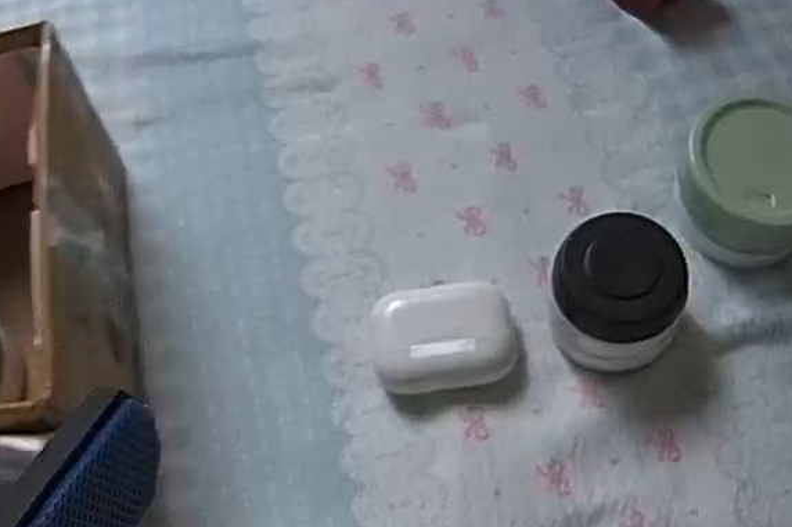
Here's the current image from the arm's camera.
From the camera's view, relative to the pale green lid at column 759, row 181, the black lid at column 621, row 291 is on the left.
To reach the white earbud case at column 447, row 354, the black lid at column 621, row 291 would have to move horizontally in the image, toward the left.
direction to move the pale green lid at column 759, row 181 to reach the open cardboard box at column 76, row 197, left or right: left
